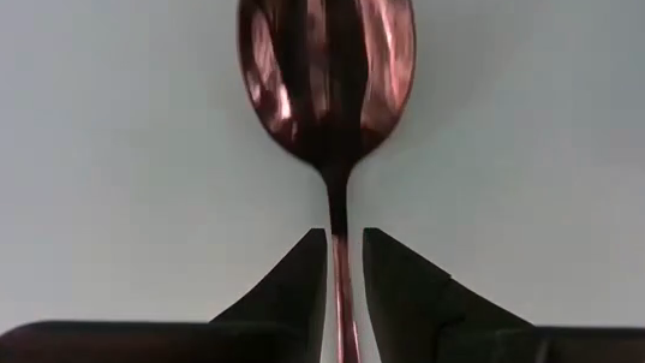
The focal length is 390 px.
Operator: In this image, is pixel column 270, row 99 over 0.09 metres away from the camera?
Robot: Yes
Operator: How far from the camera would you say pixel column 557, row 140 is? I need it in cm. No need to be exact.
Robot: 12 centimetres
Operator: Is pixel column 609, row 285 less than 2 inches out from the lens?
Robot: No
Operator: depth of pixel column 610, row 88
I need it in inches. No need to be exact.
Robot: 4 inches
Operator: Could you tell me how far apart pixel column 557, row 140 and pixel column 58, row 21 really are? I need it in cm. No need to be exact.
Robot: 16 centimetres
